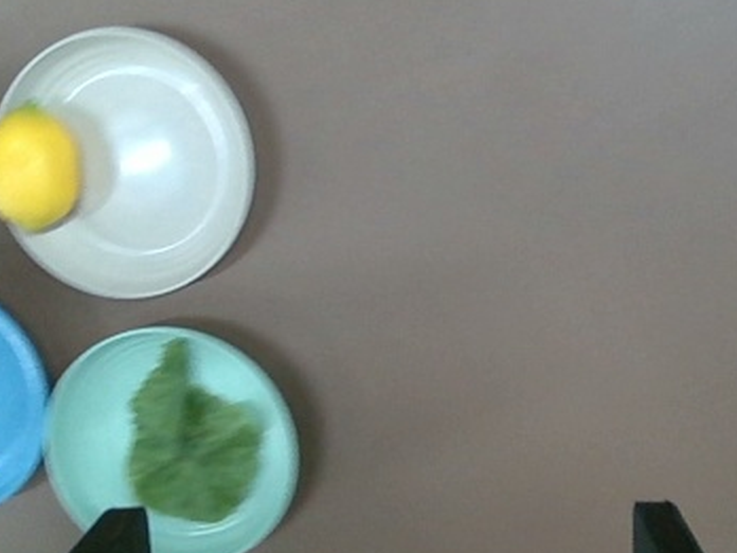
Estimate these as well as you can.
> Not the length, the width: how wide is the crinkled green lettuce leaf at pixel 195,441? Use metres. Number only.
0.116
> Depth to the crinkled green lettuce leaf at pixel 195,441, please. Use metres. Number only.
0.628
